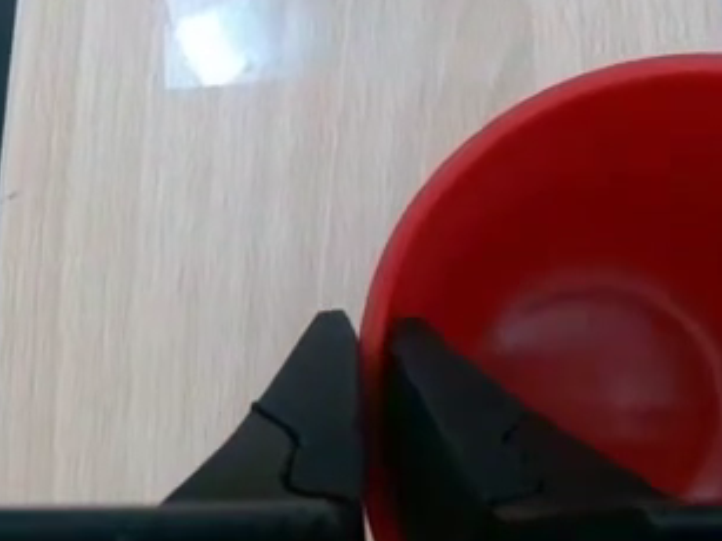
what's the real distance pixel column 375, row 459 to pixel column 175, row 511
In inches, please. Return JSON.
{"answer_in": 2.3}
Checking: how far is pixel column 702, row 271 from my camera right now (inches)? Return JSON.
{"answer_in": 5.4}
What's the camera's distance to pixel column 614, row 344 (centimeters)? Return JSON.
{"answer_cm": 14.7}
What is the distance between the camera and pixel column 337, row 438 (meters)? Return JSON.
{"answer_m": 0.069}
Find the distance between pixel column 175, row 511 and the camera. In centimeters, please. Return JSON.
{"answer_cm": 3.6}
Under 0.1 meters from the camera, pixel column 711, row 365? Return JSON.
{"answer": false}
